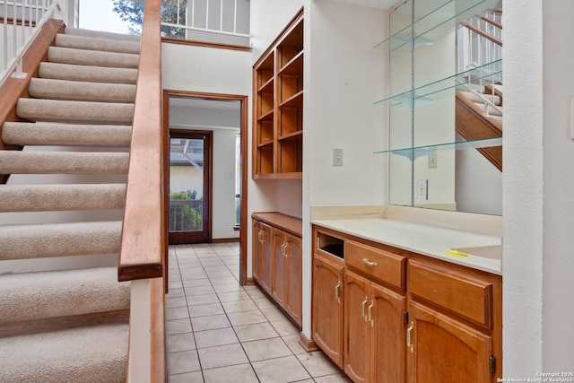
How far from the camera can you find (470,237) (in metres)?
1.70

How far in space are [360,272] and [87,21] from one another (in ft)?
15.8

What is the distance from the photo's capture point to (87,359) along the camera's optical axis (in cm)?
118

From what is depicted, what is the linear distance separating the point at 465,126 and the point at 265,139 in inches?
93.3

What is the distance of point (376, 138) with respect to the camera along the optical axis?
2.49 meters

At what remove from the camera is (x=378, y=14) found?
2.48 metres

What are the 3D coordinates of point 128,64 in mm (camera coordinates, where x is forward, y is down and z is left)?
(3010, -1128, 1403)

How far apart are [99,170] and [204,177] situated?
4700 millimetres

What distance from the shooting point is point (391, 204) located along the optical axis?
247 centimetres

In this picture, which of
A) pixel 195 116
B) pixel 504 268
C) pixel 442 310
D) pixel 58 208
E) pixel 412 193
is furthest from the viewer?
pixel 195 116

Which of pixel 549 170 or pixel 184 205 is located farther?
pixel 184 205

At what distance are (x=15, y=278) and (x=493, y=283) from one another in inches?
75.0

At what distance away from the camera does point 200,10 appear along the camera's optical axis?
5.89m

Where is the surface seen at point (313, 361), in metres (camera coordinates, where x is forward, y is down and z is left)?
(2.25, 1.13, -0.18)

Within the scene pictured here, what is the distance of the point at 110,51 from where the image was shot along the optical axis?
10.6 ft

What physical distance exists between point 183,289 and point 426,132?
9.80ft

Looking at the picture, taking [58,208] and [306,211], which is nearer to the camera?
[58,208]

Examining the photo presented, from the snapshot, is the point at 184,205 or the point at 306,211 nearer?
the point at 306,211

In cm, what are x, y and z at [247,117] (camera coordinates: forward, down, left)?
(403, -88, 47)

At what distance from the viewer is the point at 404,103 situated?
234cm

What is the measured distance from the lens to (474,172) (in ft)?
6.03

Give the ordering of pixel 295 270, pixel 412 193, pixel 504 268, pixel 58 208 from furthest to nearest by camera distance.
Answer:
pixel 295 270, pixel 412 193, pixel 58 208, pixel 504 268

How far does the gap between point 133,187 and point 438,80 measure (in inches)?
75.4
